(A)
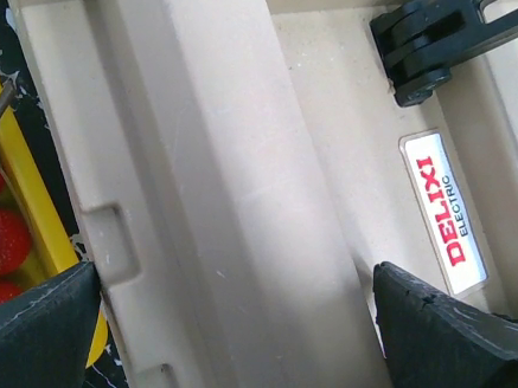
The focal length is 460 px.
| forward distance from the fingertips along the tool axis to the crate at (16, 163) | 0.079 metres |
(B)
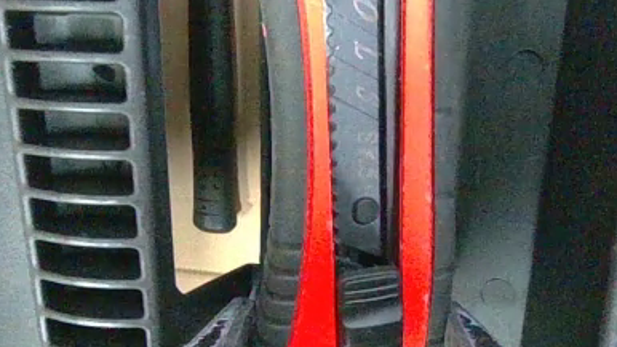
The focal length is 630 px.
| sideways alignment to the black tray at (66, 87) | Left 0.048 metres |
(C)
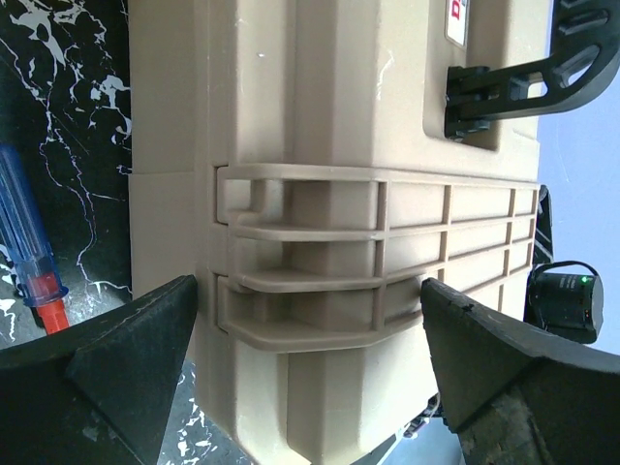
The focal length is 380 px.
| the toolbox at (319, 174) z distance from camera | 0.122 metres |
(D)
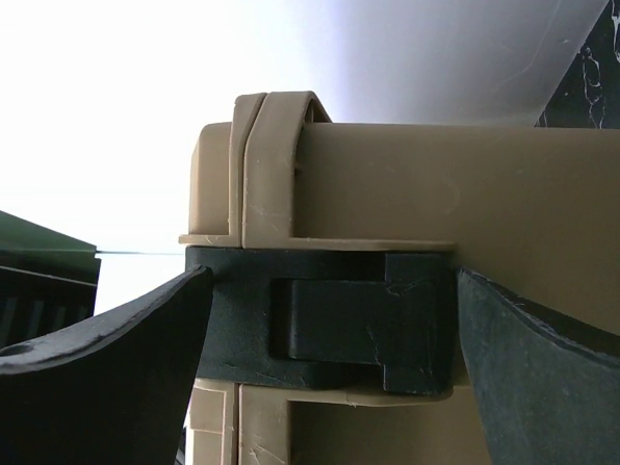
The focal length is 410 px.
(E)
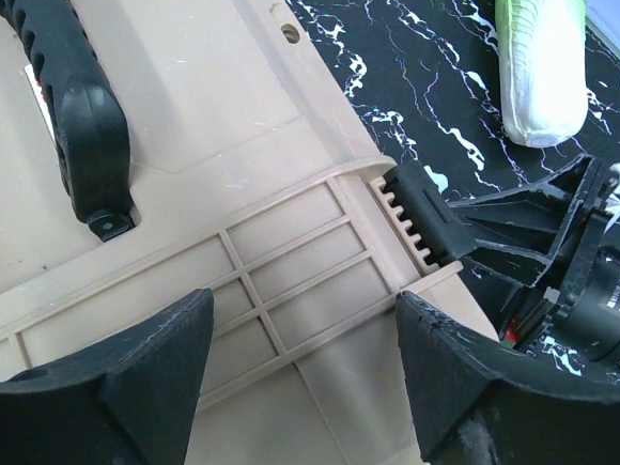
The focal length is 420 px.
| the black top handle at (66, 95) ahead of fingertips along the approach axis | 0.044 metres |
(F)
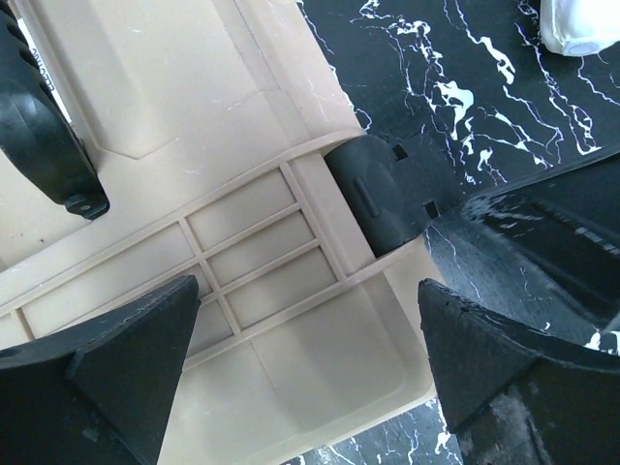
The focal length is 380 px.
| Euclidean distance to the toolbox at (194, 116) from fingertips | 0.084 metres |
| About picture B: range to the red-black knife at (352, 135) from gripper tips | 0.054 metres |
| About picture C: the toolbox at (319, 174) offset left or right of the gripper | Right 0.005 metres |
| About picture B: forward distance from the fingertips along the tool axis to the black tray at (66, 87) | 0.008 metres |
